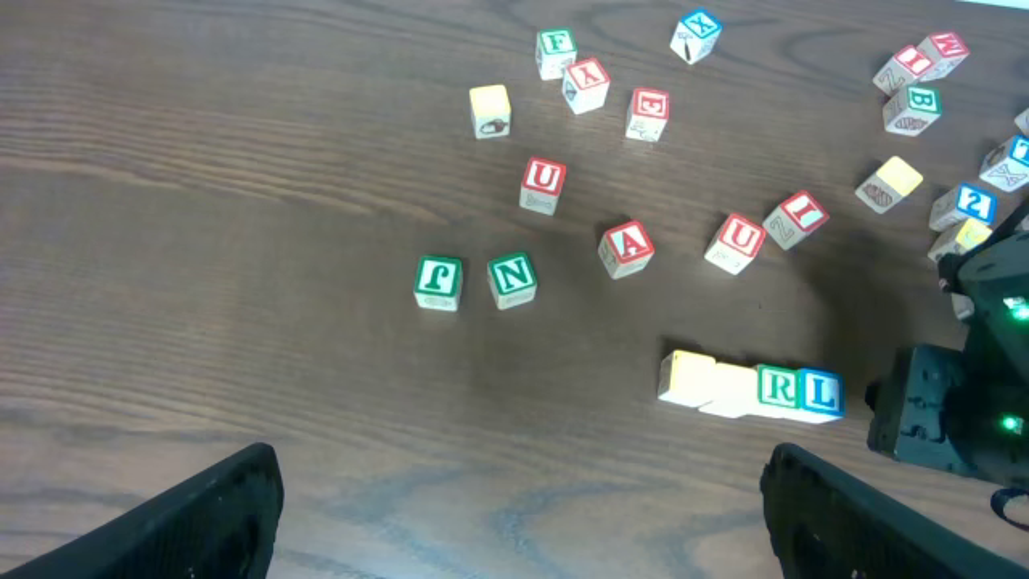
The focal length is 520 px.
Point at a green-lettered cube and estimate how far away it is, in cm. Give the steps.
Pixel: (438, 282)
Opposite edges: (435, 307), (441, 258)
Span in the image = sqrt((441 - 435)^2 + (307 - 258)^2) = 49 px
True span ≈ 3.6 cm
Distance from the camera = focal length * true span / span in the image = 520 * 3.6 / 49 = 38.2 cm
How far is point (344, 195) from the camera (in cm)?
42.9
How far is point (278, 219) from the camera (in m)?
0.42
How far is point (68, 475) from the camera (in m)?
0.34
